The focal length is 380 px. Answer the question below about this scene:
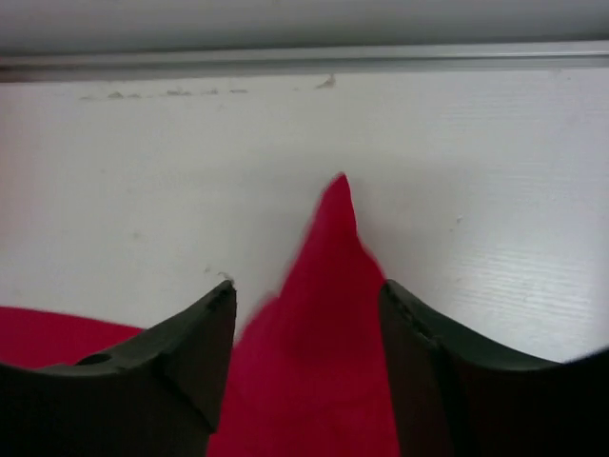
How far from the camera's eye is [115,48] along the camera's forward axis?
0.42 metres

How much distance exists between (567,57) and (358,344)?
27.2 cm

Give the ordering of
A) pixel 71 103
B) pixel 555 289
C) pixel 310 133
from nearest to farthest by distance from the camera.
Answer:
pixel 555 289
pixel 310 133
pixel 71 103

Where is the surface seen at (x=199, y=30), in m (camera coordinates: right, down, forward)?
(-0.111, -0.202, 0.375)

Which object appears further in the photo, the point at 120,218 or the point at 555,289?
the point at 120,218

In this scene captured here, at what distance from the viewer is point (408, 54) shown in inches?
12.53

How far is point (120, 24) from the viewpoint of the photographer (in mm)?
382

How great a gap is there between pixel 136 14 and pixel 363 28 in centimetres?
22.2

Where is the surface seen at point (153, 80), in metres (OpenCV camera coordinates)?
(-0.163, -0.157, 0.389)

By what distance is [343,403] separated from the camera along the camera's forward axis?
295 millimetres

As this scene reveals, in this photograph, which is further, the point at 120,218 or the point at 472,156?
the point at 120,218

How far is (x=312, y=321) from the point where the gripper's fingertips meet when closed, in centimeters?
16.5

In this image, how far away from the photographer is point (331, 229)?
0.31 m

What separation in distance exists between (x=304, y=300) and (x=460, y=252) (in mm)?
129

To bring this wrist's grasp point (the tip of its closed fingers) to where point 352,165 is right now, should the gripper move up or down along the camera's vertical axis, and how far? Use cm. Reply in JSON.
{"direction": "up", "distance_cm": 7.9}

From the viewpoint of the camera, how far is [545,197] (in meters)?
0.27

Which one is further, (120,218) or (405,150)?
(120,218)

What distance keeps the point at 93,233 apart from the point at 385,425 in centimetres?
34.2

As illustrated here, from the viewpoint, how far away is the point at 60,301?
0.41 m

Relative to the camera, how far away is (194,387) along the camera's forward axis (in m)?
0.09

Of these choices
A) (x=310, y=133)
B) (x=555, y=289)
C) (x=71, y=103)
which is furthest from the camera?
(x=71, y=103)

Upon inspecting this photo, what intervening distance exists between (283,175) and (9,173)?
1.144ft

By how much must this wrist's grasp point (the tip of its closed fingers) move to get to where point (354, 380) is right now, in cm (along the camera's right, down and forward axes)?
(3.8, 9.5, 14.7)

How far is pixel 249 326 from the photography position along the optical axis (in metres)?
0.33

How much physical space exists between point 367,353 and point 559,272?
0.15 metres

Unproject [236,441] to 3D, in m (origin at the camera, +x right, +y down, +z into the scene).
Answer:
(-0.063, 0.182, 0.321)

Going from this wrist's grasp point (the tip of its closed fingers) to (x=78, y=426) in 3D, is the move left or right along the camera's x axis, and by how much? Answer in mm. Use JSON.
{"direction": "left", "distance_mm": 31}
